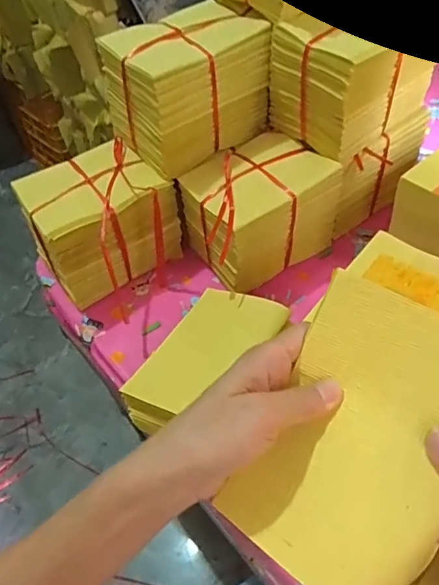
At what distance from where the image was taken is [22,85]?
1.61 meters

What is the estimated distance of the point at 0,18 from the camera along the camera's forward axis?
1432mm

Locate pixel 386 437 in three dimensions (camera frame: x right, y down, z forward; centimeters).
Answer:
(9.1, 7.9, 26.3)

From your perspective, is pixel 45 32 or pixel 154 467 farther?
pixel 45 32

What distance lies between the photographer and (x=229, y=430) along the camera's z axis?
0.26 meters

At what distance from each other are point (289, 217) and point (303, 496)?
0.36 meters

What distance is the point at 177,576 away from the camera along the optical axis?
1076 mm

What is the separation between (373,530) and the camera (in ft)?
0.82

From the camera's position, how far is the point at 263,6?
53.5cm

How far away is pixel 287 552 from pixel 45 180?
0.49 m

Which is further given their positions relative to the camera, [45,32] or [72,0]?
[45,32]

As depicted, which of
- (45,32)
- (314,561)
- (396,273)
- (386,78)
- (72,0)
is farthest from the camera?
(45,32)

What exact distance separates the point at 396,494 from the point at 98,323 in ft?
1.50

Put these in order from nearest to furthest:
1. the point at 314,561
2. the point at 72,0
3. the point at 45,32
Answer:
the point at 314,561
the point at 72,0
the point at 45,32

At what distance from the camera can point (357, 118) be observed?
0.55 meters

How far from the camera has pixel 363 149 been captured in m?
0.60

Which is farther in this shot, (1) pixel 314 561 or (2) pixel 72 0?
(2) pixel 72 0

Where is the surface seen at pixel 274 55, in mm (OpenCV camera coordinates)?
(62, -268, 559)

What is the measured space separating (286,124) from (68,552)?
0.52 meters

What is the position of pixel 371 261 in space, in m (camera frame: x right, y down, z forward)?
(0.141, -0.029, 0.452)

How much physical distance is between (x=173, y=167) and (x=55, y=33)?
105.7 centimetres

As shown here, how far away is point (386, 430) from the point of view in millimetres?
265

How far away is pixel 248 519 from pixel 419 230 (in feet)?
1.23
